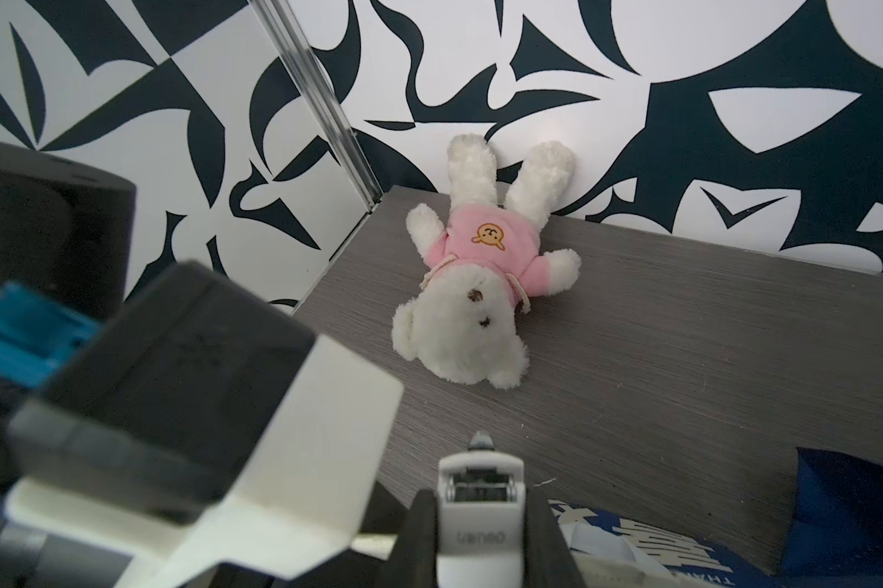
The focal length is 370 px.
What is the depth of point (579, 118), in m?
0.45
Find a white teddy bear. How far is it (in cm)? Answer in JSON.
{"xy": [453, 327], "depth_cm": 37.1}
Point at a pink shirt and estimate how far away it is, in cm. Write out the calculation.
Location: (490, 238)
Opposite edges: (442, 232), (548, 270)
Apparent span = sqrt((548 - 442)**2 + (270 - 232)**2) = 113 px
True span ~ 13.2 cm
Distance = focal length * true span / apparent span = 370 * 13.2 / 113 = 43.2 cm
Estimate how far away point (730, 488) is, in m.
0.33
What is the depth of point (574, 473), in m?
0.36
